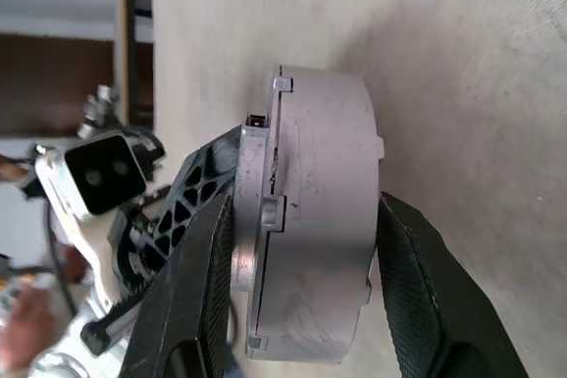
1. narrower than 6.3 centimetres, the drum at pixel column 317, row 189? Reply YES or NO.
YES
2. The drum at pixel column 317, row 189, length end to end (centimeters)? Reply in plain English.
My estimate is 7.5 centimetres.
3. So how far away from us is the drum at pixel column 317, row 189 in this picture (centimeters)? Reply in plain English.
Around 8.6 centimetres.
